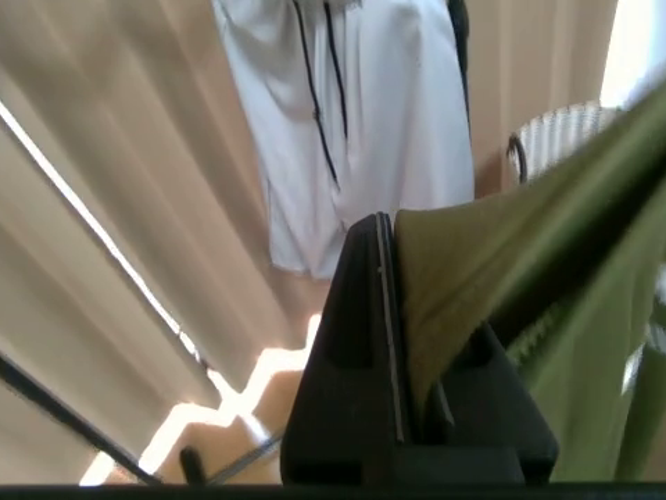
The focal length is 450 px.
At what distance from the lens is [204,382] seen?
1201 millimetres

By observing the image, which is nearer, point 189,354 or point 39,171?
point 39,171

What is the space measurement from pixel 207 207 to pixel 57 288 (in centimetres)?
32.0

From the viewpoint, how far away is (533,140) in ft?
3.263

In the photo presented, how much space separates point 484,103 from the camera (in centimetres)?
109.1

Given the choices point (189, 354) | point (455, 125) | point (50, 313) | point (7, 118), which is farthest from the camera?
point (189, 354)

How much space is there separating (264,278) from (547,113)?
0.852m

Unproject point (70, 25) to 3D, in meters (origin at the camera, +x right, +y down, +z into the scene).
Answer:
(-0.397, -0.340, 0.711)

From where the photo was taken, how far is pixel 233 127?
90.1cm

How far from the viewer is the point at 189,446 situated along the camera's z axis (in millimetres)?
1126

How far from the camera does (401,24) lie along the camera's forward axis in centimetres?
41.6

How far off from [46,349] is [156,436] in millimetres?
367

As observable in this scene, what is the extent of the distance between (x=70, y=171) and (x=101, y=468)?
2.444 feet

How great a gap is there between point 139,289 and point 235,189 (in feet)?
0.982

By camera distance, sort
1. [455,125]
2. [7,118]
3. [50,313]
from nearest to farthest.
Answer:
[455,125], [7,118], [50,313]

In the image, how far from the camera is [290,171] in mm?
780

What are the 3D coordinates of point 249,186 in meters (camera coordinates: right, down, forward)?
(-0.175, -0.133, 0.978)

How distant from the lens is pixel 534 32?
1039mm

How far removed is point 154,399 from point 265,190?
0.604 metres

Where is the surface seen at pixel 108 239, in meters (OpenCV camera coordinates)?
(-0.432, -0.020, 0.908)

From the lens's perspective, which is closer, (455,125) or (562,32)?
(455,125)

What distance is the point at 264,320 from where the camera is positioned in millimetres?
1192

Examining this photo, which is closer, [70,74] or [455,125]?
[455,125]
